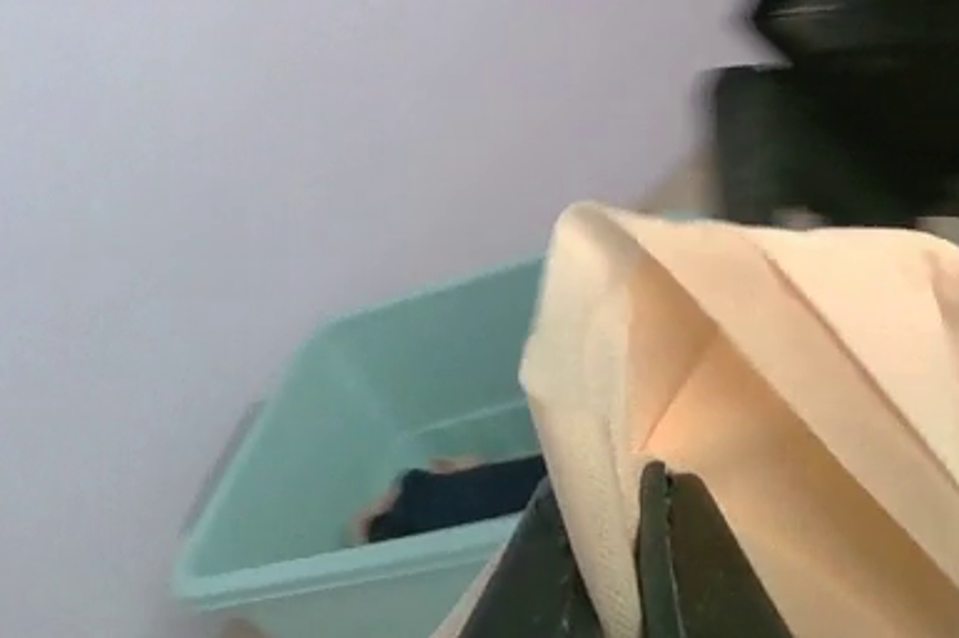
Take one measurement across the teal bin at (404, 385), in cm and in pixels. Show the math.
True span ≈ 24.0 cm
Opposite edges: (272, 637), (520, 265)
Span in pixels = sqrt((520 - 272)^2 + (637 - 265)^2) = 447 px
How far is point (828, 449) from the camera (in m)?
0.111
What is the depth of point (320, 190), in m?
0.674
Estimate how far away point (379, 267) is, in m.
0.712
